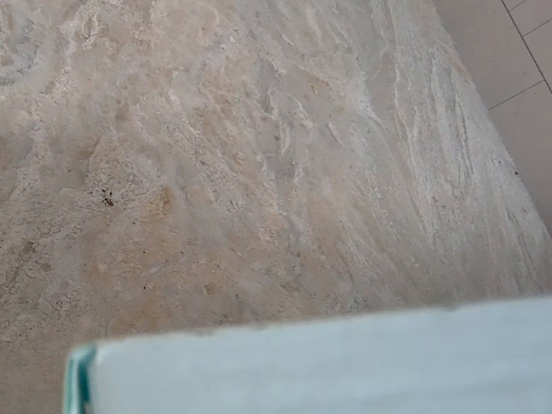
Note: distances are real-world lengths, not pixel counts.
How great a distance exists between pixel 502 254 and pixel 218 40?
1.238ft

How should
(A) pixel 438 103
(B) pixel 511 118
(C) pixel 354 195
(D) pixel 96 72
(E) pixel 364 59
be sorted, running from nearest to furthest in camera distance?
(D) pixel 96 72
(C) pixel 354 195
(E) pixel 364 59
(A) pixel 438 103
(B) pixel 511 118

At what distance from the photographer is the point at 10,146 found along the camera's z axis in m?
0.239

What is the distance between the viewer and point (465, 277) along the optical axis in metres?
0.539

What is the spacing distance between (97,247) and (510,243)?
1.654 feet

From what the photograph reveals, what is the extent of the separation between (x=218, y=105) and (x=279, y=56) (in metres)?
0.110

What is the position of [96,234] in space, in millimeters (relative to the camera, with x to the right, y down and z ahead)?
(-101, 14, 259)

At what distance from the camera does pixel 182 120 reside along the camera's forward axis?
0.347 meters

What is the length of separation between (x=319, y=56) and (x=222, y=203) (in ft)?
0.755

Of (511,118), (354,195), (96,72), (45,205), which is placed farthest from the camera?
(511,118)

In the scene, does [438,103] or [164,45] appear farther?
[438,103]

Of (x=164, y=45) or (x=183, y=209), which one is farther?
(x=164, y=45)

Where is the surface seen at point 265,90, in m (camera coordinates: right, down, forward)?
(-0.014, -0.091, 0.433)

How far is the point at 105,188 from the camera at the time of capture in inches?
10.86

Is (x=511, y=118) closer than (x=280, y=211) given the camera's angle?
No

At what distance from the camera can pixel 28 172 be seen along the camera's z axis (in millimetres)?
242

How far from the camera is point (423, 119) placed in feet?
2.014

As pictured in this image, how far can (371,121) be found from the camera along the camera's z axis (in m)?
0.535

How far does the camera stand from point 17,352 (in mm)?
201

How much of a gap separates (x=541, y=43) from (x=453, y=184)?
0.282 meters

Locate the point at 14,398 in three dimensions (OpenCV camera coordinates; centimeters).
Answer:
(-11.8, 8.4, 19.2)

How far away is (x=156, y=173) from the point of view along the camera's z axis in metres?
0.310

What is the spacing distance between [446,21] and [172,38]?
1.857 feet
